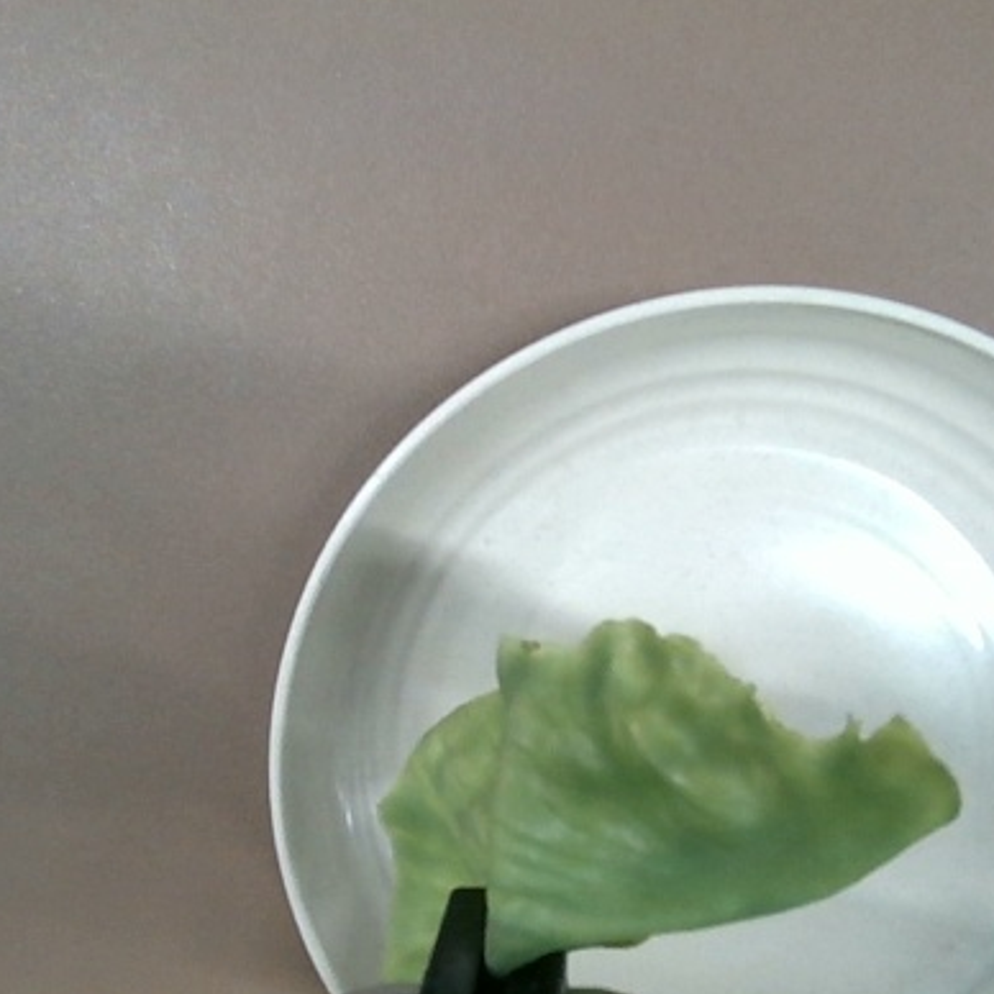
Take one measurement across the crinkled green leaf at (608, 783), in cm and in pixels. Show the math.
Physical span: about 8.6 cm
Endpoints: (386, 830), (908, 722)
Apparent span = sqrt((908 - 386)^2 + (830 - 722)^2) = 533 px
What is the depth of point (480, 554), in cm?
21.2
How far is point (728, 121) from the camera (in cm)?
20.7
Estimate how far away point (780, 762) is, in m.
0.14
